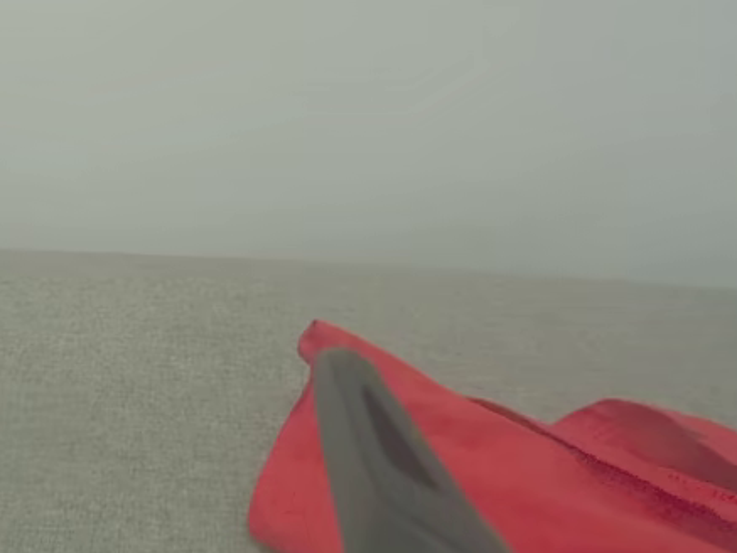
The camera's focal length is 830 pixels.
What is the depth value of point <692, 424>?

I'd say 31.9 centimeters.

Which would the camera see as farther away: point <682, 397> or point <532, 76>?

Point <532, 76> is farther.

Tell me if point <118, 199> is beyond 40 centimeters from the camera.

Yep

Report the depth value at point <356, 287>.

Somewhere near 44.0 centimeters.

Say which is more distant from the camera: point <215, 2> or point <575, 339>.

Probably point <215, 2>.

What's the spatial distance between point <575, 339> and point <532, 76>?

About 26.9 centimeters.

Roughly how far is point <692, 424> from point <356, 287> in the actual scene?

Straight line: 17.7 centimeters.

